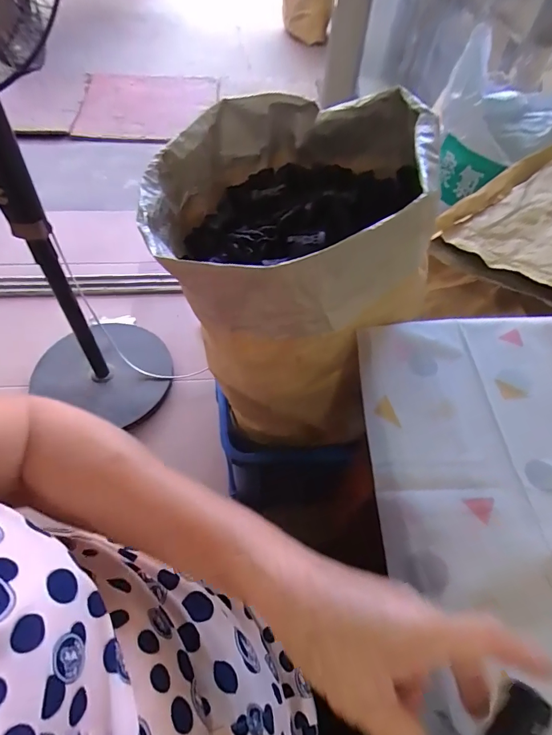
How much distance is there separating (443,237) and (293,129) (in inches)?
10.96

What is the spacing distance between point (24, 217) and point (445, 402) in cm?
72.1

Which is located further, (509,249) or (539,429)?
(509,249)

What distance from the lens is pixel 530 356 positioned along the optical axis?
44.7 centimetres

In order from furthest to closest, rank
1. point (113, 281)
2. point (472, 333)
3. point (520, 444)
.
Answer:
point (113, 281) > point (472, 333) > point (520, 444)

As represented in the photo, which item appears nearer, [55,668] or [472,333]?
[55,668]

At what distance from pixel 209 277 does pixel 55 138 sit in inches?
78.06

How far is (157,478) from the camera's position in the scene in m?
0.261

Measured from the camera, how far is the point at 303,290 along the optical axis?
1.076 ft

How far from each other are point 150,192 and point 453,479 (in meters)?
0.433

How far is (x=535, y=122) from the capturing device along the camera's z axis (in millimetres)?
759

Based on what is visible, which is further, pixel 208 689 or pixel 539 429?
pixel 539 429

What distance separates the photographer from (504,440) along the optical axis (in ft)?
1.249

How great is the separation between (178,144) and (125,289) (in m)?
0.841

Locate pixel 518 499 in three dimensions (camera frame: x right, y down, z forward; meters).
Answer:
(0.211, 0.115, 0.343)

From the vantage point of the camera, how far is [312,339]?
0.397m

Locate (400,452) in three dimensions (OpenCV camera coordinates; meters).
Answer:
(0.116, 0.080, 0.367)

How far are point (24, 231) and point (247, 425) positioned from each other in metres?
0.520

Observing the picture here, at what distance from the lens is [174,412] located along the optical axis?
1.052 metres

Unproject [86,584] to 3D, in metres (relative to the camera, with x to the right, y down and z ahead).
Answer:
(-0.109, 0.125, 0.227)

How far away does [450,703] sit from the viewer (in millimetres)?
247

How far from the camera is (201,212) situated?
0.568 metres

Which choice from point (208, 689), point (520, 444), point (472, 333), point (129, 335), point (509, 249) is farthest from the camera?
point (129, 335)
